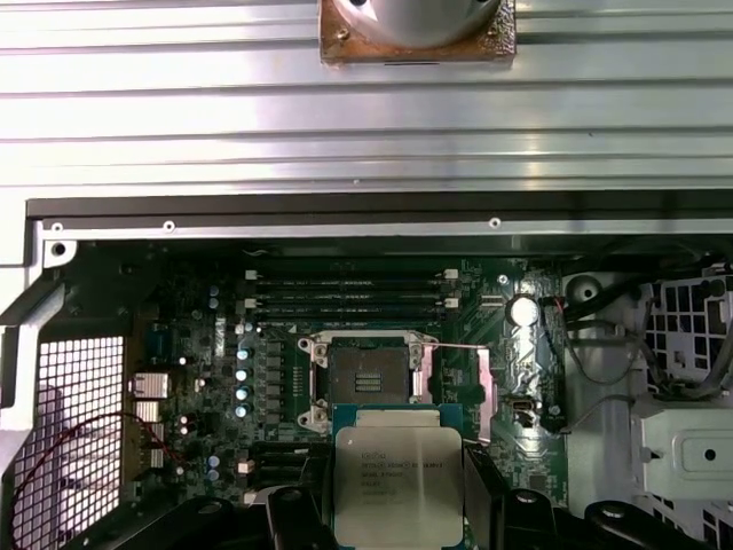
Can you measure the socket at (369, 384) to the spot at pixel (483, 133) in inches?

8.5 inches

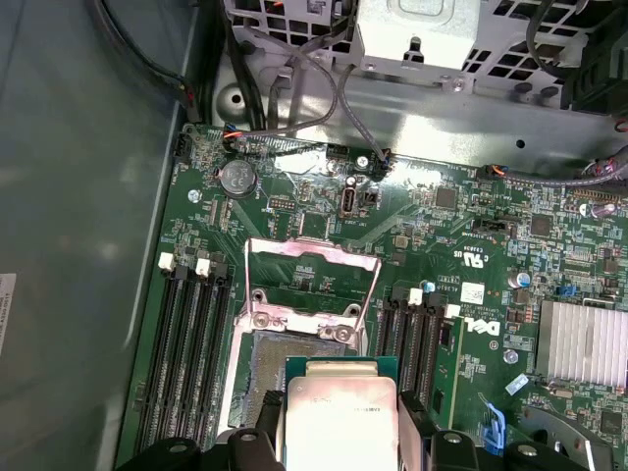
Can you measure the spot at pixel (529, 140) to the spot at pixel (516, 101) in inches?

1.1 inches

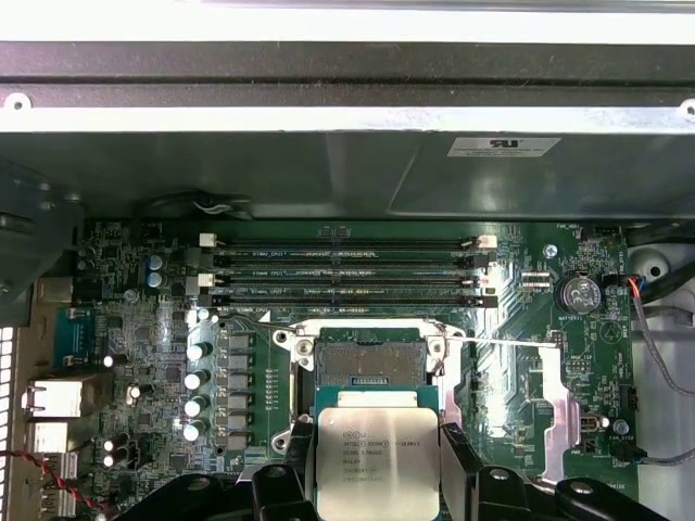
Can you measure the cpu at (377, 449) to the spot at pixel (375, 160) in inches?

3.9 inches

